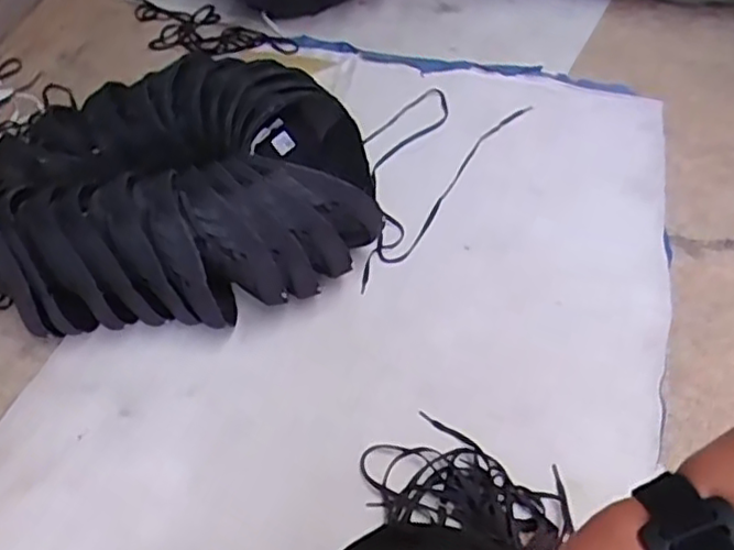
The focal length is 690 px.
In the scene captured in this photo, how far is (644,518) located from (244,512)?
24.33 inches

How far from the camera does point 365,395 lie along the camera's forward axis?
0.880 meters

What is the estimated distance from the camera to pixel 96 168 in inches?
41.32

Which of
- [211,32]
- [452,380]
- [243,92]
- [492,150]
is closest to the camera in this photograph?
[452,380]

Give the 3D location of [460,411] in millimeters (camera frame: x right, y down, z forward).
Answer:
(115, 169, 858)

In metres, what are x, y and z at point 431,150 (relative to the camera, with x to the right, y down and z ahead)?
(0.110, -0.214, 1.189)

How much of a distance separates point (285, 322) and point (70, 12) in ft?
3.514

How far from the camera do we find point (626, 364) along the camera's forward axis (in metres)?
0.915

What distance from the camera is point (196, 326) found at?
0.973 metres

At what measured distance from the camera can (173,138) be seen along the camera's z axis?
1039 millimetres

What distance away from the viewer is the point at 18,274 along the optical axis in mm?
934

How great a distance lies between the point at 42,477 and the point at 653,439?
2.416 ft

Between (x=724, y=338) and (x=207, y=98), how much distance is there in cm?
79.5

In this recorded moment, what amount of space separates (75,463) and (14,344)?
0.237 meters

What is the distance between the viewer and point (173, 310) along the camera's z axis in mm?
933

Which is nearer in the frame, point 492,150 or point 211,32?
point 492,150

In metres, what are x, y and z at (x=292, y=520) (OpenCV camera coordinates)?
(-0.087, 0.285, 0.800)

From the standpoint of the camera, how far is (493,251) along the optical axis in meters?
1.036

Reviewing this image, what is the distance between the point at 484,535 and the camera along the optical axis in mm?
753

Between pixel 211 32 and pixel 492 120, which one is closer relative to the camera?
pixel 492 120

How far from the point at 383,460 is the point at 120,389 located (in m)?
0.368

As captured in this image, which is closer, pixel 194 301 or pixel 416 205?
pixel 194 301

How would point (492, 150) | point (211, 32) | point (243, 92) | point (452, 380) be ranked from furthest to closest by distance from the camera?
point (211, 32) → point (492, 150) → point (243, 92) → point (452, 380)
